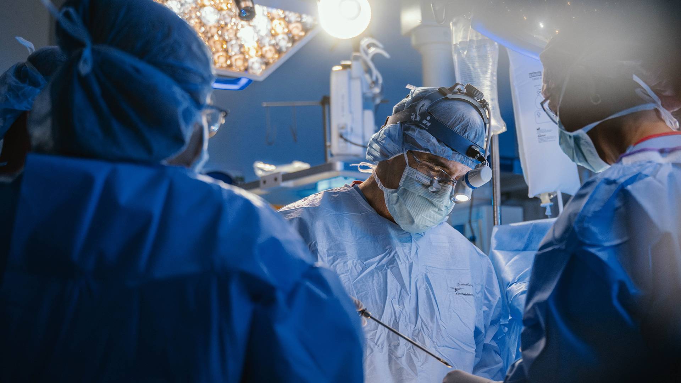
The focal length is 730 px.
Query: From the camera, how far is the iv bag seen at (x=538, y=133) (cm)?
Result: 158.5
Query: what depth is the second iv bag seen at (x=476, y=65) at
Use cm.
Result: 161.5
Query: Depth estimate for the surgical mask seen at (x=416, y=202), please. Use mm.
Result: 1439
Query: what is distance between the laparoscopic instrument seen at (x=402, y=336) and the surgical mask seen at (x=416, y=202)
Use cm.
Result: 33.3
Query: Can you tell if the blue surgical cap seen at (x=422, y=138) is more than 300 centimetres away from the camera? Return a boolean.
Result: False
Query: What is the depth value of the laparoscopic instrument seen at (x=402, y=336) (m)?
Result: 1.188
